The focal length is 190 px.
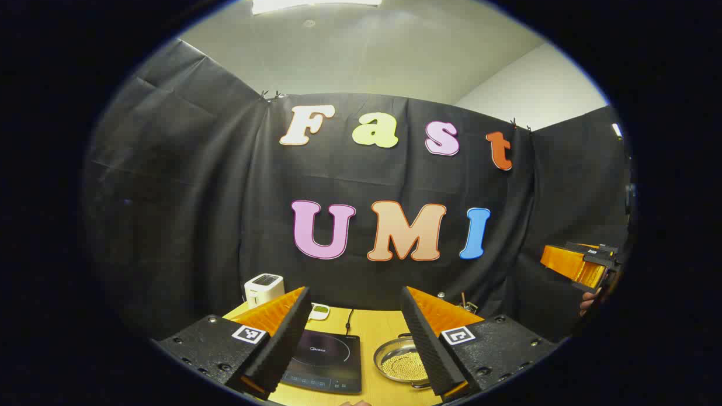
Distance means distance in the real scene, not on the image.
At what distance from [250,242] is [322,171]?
0.534 metres

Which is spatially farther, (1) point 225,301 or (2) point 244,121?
(2) point 244,121

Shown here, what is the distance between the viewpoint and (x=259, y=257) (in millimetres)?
789

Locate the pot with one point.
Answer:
(399, 362)

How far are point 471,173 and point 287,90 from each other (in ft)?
5.163

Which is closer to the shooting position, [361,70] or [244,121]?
[244,121]

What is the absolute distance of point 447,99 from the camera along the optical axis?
1316mm

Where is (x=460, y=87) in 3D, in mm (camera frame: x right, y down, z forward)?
(904, -1207, 1216)

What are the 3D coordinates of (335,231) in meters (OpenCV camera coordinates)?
(-0.114, 0.142, 0.801)

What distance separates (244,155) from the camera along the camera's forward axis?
821 mm

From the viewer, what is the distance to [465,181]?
2.688 ft

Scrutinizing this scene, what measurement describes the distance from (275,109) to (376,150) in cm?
64.6

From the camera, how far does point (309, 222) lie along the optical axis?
31.62 inches

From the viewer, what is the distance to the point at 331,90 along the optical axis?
1259 mm

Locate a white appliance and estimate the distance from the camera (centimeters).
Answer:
[264,289], 59.5 centimeters

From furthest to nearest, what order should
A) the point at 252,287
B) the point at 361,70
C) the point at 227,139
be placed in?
the point at 361,70 > the point at 227,139 > the point at 252,287

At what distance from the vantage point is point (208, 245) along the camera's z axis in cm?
62.8

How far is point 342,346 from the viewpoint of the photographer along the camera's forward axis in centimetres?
44.4

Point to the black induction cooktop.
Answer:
(325,362)

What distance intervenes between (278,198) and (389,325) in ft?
2.717
